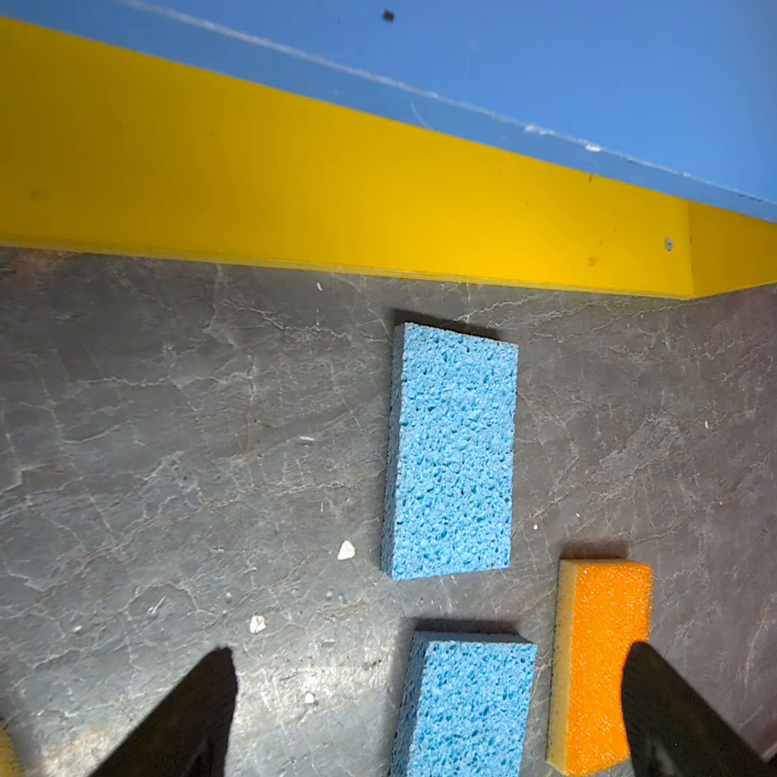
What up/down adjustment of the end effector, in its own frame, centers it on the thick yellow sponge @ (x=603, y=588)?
Down by 15.6 cm.

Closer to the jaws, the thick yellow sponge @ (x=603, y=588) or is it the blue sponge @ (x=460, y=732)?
The blue sponge.

